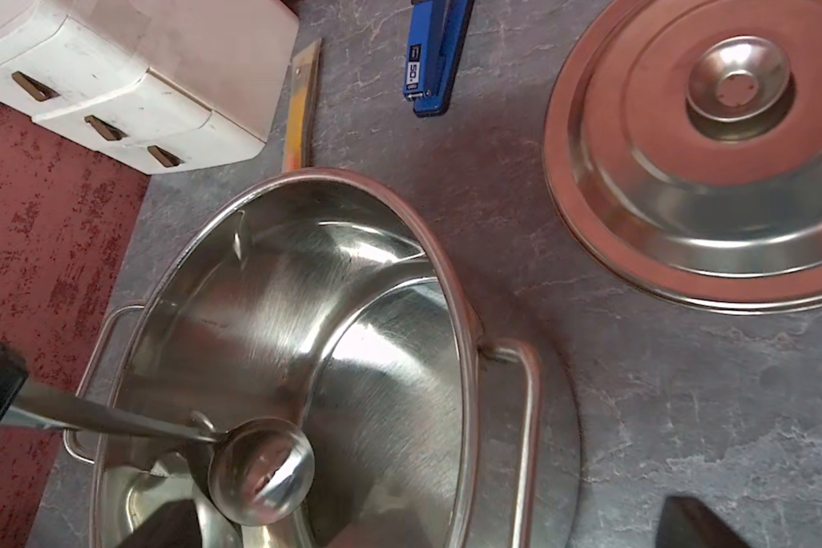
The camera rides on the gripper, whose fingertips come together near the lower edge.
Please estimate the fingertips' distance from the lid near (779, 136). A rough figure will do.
33 centimeters.
